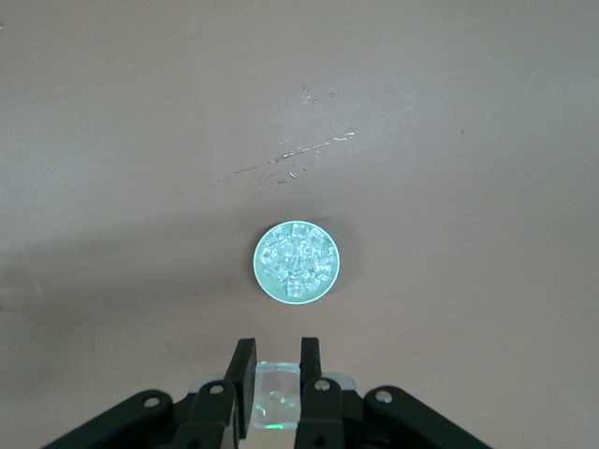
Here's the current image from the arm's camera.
### Nearer to camera: pixel (265, 340), or pixel (344, 419)?
pixel (344, 419)

### Would pixel (121, 420) be more than 6.1 centimetres from the camera in this shot? Return a boolean.
true

### What's the depth to pixel (65, 195)? No need to be exact. Write numbers in words.
fifty-nine centimetres

